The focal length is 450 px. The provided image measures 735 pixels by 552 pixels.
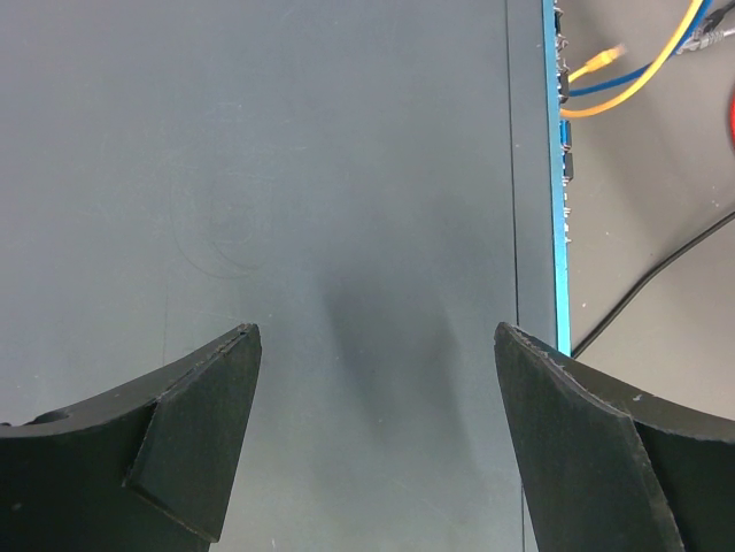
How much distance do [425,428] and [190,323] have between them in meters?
0.110

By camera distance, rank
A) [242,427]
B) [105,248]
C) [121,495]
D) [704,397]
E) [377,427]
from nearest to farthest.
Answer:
[121,495] < [242,427] < [377,427] < [105,248] < [704,397]

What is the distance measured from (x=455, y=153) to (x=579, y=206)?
1.120 feet

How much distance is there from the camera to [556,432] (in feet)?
0.321

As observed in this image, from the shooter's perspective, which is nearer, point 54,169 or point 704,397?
point 54,169

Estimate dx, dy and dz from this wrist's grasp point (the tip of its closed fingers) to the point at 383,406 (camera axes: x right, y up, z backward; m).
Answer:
(0.003, -0.034, -0.034)

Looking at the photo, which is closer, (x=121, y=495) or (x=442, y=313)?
(x=121, y=495)

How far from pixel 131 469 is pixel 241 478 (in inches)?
4.97

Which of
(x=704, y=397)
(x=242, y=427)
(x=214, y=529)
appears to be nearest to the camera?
(x=214, y=529)

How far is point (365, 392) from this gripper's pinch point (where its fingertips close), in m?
0.045

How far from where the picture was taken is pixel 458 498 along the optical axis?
0.176 meters

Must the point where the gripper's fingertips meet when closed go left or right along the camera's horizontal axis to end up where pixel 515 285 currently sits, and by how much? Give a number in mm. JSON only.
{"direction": "right", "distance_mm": 57}

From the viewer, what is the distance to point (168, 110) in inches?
8.20

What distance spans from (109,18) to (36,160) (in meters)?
0.078

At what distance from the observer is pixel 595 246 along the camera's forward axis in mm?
471

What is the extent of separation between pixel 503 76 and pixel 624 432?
16.7cm

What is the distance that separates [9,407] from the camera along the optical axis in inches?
7.81

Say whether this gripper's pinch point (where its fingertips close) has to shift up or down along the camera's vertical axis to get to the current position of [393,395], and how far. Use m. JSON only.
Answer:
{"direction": "down", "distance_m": 0.029}

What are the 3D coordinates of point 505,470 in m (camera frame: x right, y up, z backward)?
(0.052, -0.076, -0.175)

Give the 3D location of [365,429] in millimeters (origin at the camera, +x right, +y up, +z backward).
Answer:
(-3, -62, -183)

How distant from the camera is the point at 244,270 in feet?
0.642

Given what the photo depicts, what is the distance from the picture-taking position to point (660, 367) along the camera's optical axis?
44.8 centimetres

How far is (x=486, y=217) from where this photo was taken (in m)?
0.188

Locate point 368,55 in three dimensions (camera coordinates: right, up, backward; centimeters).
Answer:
(-0.2, 10.0, -20.1)

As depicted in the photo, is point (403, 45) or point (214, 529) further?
point (403, 45)

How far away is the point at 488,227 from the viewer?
0.187m
